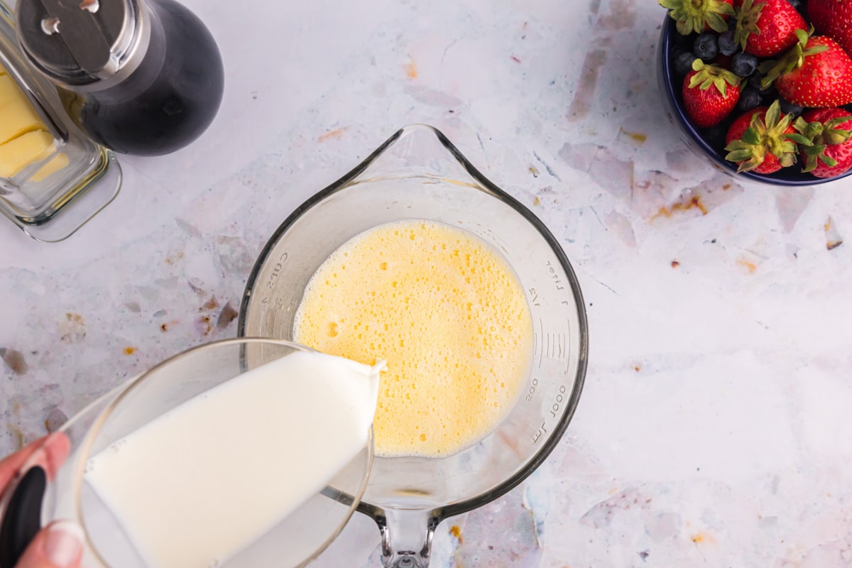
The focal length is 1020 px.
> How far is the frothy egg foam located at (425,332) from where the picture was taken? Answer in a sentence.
Along the camera's viewing axis, the frothy egg foam located at (425,332) is 21.2 inches out.
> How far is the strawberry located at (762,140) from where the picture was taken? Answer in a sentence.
Along the camera's viewing axis, the strawberry located at (762,140) is 21.2 inches out.
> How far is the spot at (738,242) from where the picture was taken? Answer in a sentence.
Along the camera's viewing axis, the spot at (738,242) is 23.6 inches out.
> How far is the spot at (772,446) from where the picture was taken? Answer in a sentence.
Along the camera's viewing axis, the spot at (772,446) is 23.6 inches out.
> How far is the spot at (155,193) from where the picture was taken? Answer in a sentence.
Along the camera's viewing axis, the spot at (155,193) is 23.1 inches out.
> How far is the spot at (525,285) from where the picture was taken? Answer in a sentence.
Along the camera's viewing axis, the spot at (525,285) is 21.9 inches out.
